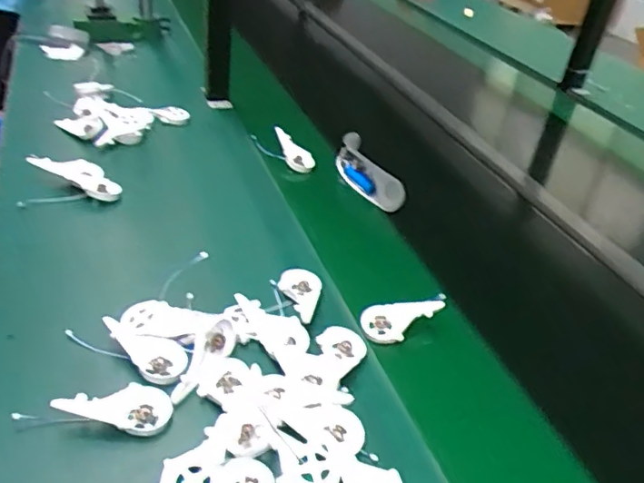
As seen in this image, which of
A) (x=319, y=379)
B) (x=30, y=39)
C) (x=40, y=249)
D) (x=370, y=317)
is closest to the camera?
(x=319, y=379)

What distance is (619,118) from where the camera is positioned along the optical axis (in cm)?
145.3

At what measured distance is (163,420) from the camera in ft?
1.68

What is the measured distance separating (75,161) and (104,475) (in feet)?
1.68

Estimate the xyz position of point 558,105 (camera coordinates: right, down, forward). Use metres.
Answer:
(0.575, -0.330, 1.382)

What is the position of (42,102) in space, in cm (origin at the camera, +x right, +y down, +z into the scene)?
(-53.2, -26.5, 107.8)

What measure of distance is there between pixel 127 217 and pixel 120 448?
1.278 ft

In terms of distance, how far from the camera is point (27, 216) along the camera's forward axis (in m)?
0.80

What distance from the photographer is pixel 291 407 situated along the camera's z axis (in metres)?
0.52

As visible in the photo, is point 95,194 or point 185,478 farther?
point 95,194

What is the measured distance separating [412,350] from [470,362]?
2.48 inches

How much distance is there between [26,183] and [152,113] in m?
0.29

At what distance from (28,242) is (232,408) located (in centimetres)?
45.6

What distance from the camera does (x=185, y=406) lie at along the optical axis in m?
0.53

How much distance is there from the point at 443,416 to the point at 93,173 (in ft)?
1.96

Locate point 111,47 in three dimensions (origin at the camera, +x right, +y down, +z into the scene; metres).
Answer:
(-0.543, -0.500, 1.462)

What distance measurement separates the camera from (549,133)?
1424 millimetres

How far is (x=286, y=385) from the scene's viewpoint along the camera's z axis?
1.788ft

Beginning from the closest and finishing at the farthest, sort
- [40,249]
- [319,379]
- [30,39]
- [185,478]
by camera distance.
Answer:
[185,478], [319,379], [40,249], [30,39]

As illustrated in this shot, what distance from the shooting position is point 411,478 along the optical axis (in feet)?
1.59

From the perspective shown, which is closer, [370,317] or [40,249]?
[370,317]

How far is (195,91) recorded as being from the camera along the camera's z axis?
115.5 cm

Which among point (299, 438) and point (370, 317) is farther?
point (370, 317)
